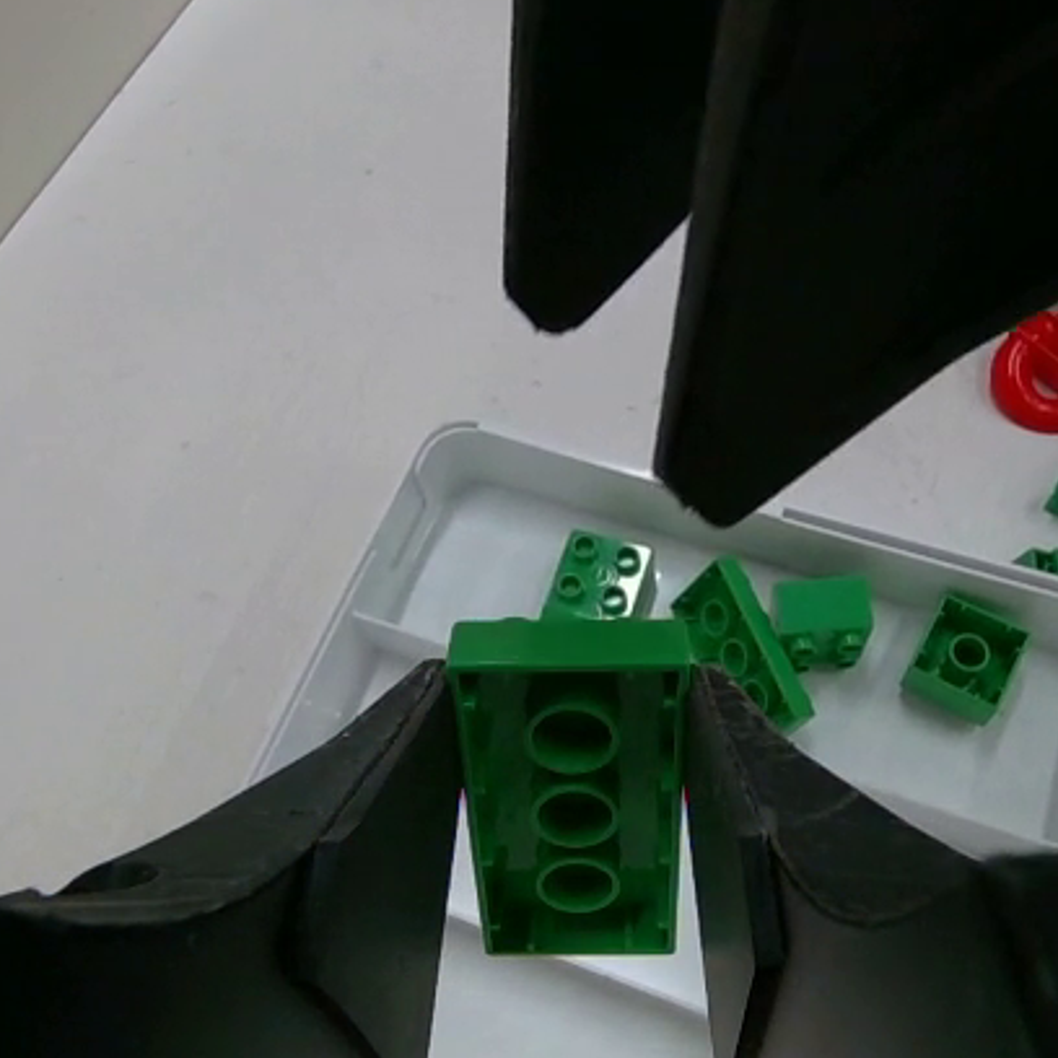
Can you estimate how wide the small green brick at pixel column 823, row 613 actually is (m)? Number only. 0.03
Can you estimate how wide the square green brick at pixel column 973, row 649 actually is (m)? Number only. 0.03
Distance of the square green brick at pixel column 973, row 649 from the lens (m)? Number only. 0.34
